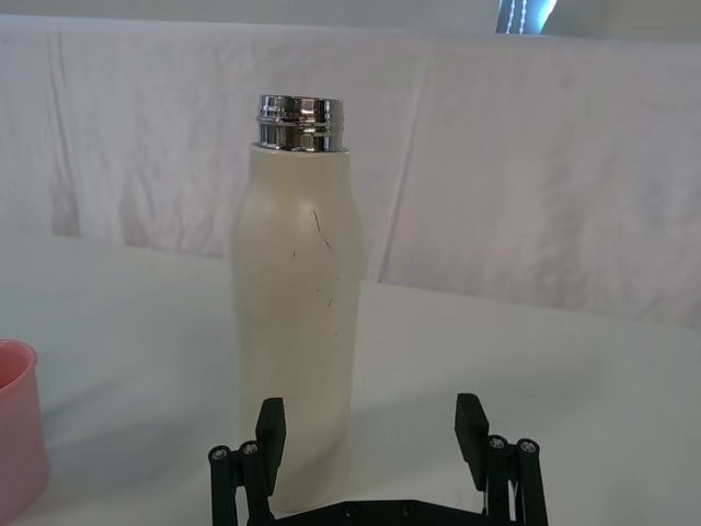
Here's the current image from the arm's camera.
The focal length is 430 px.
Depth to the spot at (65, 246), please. 62.7 cm.
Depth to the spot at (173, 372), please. 36.7 cm.
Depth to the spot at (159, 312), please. 46.3 cm.
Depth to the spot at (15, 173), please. 71.1 cm.
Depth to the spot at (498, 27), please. 67.1 cm.
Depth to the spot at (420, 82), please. 52.5 cm.
